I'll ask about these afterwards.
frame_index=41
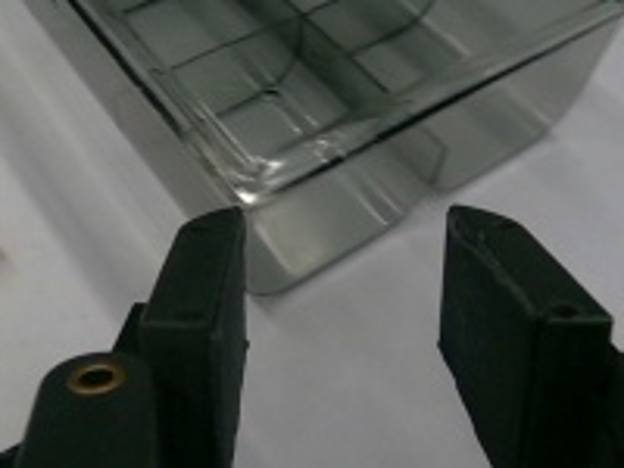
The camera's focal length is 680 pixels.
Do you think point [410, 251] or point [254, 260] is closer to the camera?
point [254, 260]

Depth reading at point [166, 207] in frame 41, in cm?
18.3 centimetres

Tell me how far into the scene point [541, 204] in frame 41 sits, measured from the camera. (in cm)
19.4 centimetres

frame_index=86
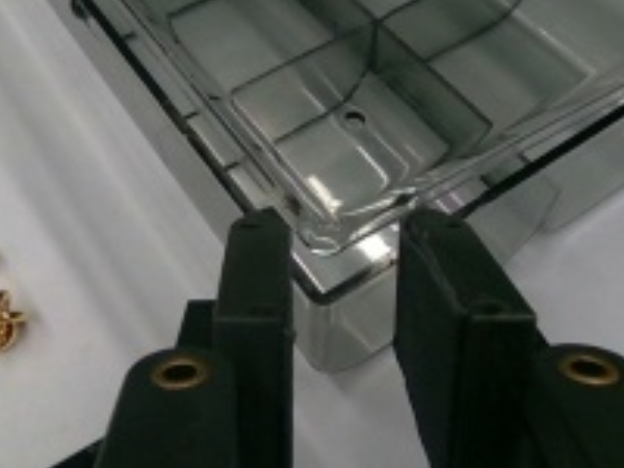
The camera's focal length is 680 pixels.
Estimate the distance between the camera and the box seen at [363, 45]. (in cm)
16.3 centimetres

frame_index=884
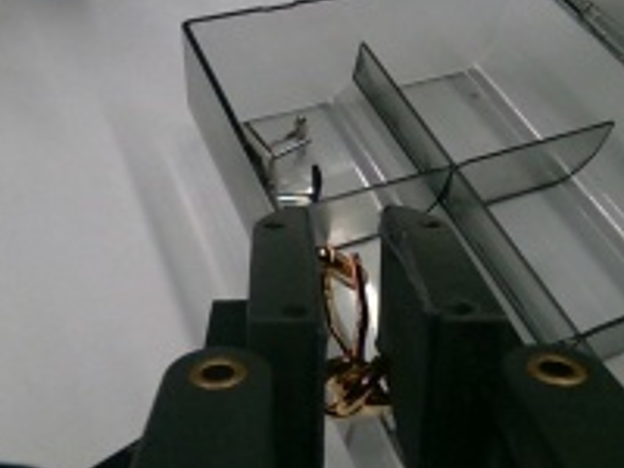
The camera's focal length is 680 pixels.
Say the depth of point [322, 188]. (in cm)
21.8 centimetres

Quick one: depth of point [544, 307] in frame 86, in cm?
15.2 centimetres

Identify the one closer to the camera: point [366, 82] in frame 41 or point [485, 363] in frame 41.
point [485, 363] in frame 41

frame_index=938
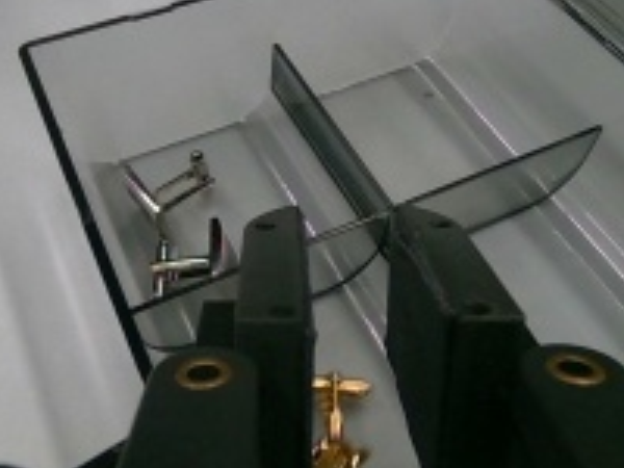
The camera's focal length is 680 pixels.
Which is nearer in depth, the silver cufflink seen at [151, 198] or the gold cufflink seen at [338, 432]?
the gold cufflink

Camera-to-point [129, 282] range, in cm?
16.2 centimetres

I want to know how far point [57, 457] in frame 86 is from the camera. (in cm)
13.2 centimetres

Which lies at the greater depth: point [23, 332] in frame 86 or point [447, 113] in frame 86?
point [447, 113] in frame 86

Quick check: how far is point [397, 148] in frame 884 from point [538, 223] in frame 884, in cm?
5.2 centimetres

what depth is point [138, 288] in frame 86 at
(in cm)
15.4 centimetres

